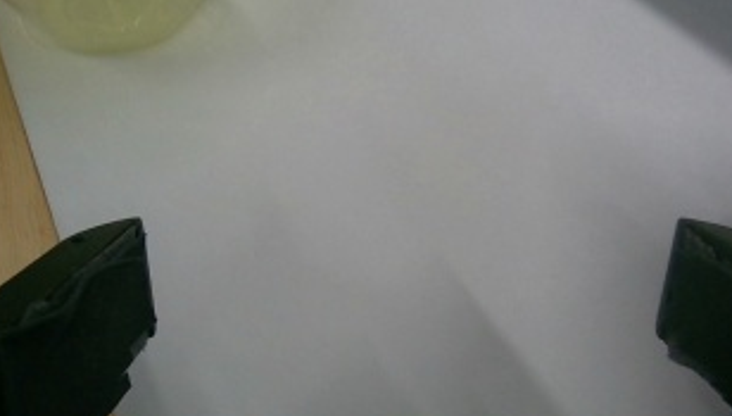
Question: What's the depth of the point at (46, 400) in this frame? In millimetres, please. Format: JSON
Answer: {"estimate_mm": 60}

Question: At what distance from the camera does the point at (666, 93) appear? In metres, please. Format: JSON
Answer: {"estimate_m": 0.184}

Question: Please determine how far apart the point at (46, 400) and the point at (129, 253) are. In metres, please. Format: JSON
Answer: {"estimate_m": 0.025}

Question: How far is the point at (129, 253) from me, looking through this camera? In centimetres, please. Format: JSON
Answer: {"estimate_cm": 8.0}

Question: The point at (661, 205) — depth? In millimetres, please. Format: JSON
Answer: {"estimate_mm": 161}

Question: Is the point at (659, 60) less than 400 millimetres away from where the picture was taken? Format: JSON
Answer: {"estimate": true}

